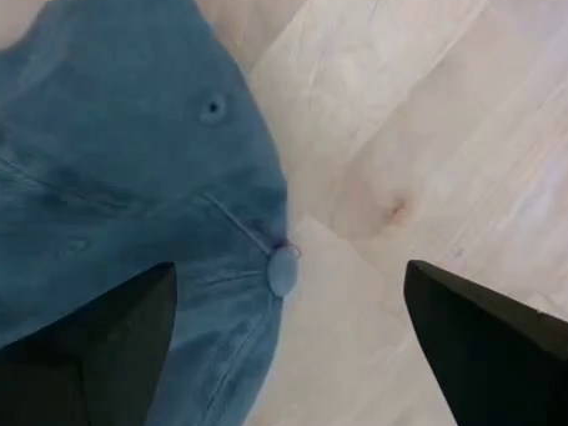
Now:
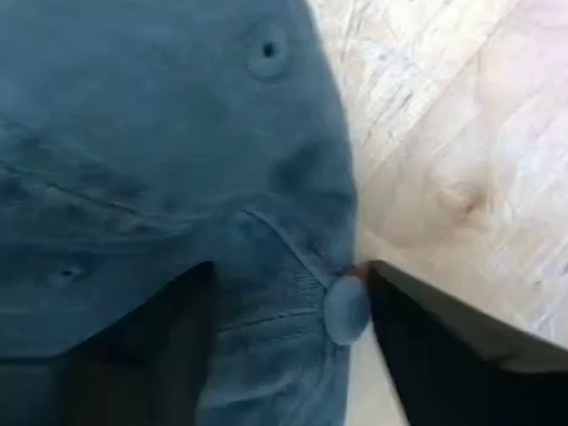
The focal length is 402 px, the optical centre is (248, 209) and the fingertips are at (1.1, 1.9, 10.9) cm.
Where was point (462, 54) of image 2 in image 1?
[392, 105]
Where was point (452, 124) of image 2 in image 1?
[384, 152]
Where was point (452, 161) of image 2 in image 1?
[383, 178]
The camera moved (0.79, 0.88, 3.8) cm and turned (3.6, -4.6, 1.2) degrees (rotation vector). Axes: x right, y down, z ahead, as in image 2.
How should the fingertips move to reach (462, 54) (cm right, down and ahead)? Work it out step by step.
In image 1: (392, 105)
Lens distortion: small
With the camera's turn undone = (392, 105) rotated by (-3.6, 4.6, -1.2) degrees = (425, 125)
Disparity in y = 125 - 54 = 71 px
Pixels from centre = 125 - 209 = -84 px
Depth = (focal length × move down - pixels from centre × move ahead) / disparity = (402 × 0.88 - (-84) × 3.8) / 71 = (353.76 - (-319.2)) / 71 = 672.96 / 71 = 9.5 cm
Right of the camera = (x - centre x) × depth / focal length = (462 - 248) × 9.5 / 402 = 5.1 cm
Down from the camera = (y - centre y) × depth / focal length = (54 - 209) × 9.5 / 402 = -3.7 cm
From the fingertips = (right, down, depth) - fingertips = (5.1, -3.7, 9.5) - (1.1, 1.9, 10.9) = (4.0, -5.6, -1.4) cm
Between the fingers? no
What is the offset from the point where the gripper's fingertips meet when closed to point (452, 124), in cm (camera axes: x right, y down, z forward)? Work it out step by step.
In image 1: (384, 152)
Lens distortion: small
With the camera's turn undone = (384, 152) rotated by (-3.6, 4.6, -1.2) degrees = (419, 173)
Disparity in y = 173 - 124 = 49 px
Pixels from centre = 173 - 209 = -36 px
Depth = (focal length × move down - pixels from centre × move ahead) / disparity = (402 × 0.88 - (-36) × 3.8) / 49 = (353.76 - (-136.8)) / 49 = 490.56 / 49 = 10.0 cm
Right of the camera = (x - centre x) × depth / focal length = (452 - 248) × 10.0 / 402 = 5.1 cm
Down from the camera = (y - centre y) × depth / focal length = (124 - 209) × 10.0 / 402 = -2.1 cm
From the fingertips = (right, down, depth) - fingertips = (5.1, -2.1, 10.0) - (1.1, 1.9, 10.9) = (4.0, -4.0, -0.9) cm
Between the fingers? no
